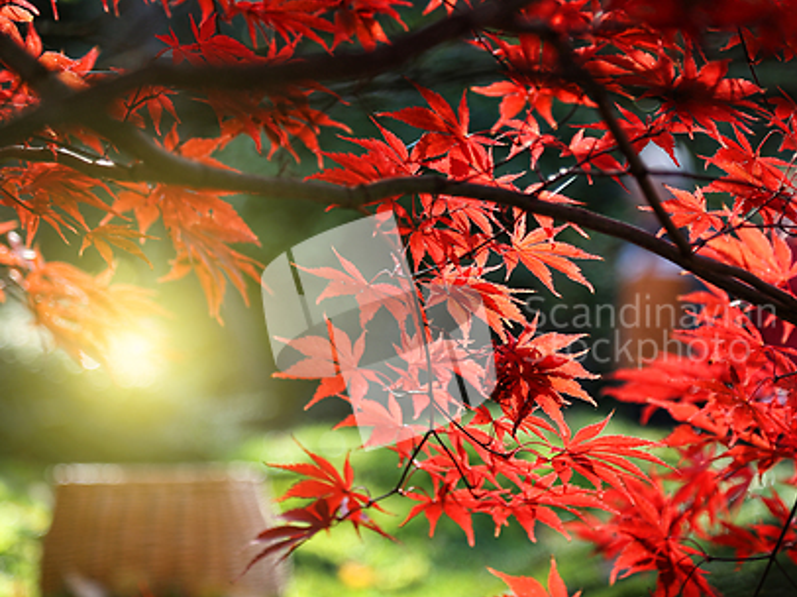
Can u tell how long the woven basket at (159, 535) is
~0.4 meters.

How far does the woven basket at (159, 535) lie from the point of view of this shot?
~1.2 meters.

